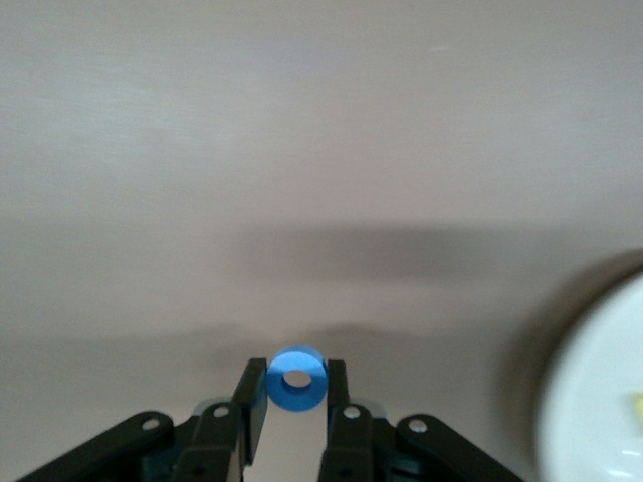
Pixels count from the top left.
distance camera the spot at pixel (265, 202)
(in centimetres) Reply in plain English.
20.6 centimeters from the camera.
distance camera the spot at pixel (516, 201)
(in centimetres) Reply in plain English.
21.3 centimeters from the camera.
distance camera the spot at pixel (221, 396)
(in centimetres) Reply in plain English.
22.1 centimeters from the camera.
distance camera the spot at pixel (364, 128)
(in centimetres) Reply in plain English.
20.3 centimeters from the camera.
distance camera the spot at pixel (456, 134)
(in centimetres) Reply in plain English.
20.6 centimeters from the camera.
distance camera the spot at pixel (39, 160)
(in centimetres) Reply in plain English.
19.7 centimeters from the camera.
I'm checking: the spot at pixel (495, 81) further than 31 centimeters from the camera?
no
